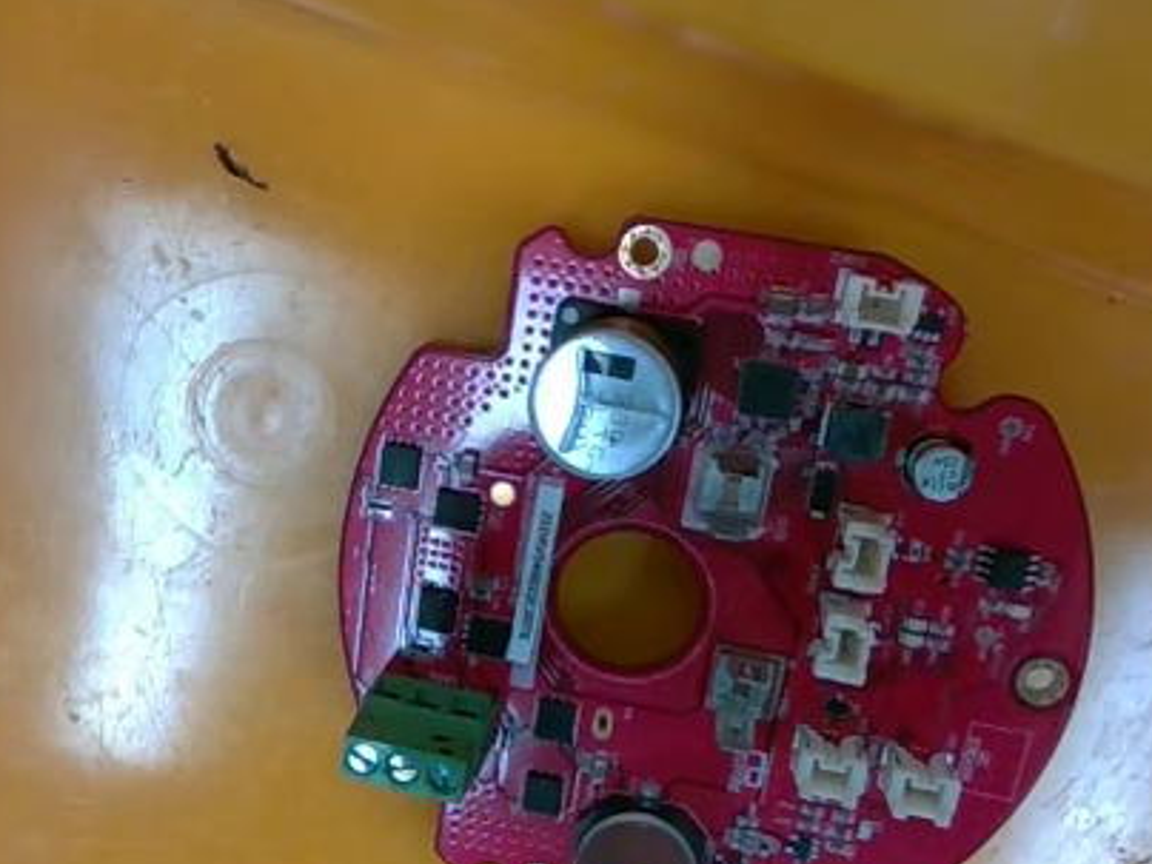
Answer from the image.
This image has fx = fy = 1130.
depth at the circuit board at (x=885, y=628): 5.2in.
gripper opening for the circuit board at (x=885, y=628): 3.6in.
